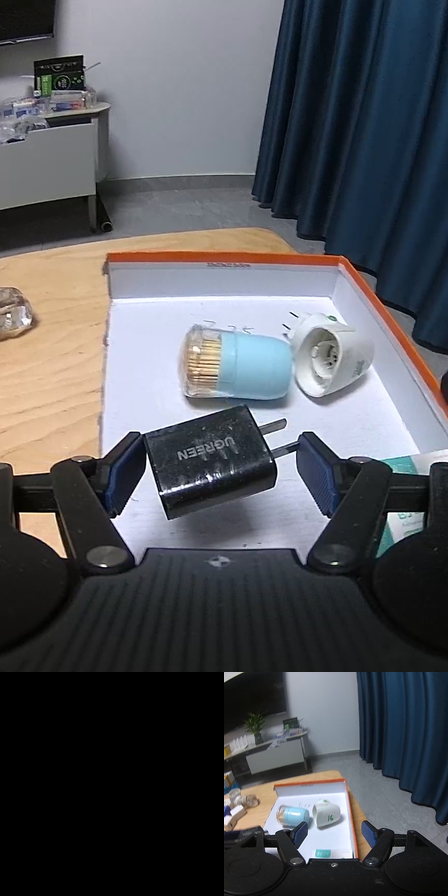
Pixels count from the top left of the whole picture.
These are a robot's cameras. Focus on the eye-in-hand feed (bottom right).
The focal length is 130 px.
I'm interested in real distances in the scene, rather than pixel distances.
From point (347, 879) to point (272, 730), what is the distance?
165.0cm

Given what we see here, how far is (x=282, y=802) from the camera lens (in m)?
0.349

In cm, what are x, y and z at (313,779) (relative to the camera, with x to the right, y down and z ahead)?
(-8.2, -1.5, 45.6)

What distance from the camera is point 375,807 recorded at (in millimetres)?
826

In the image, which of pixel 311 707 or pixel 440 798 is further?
pixel 311 707

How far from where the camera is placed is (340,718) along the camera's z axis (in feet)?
4.729

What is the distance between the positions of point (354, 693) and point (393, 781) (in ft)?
3.798

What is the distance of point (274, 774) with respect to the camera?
1.426 metres

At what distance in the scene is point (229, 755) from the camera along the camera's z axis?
3.588 ft

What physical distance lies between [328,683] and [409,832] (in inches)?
65.26

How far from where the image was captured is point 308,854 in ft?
0.671

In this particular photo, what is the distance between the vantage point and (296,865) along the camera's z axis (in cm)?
5.0

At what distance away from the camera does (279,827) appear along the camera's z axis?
10.45 inches

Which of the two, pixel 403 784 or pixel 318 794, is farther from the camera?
pixel 403 784

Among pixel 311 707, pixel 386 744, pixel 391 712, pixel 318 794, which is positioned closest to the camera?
pixel 318 794

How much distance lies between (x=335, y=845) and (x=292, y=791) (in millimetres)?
211

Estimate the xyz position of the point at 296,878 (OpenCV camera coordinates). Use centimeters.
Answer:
(-1.7, 3.9, 4.1)
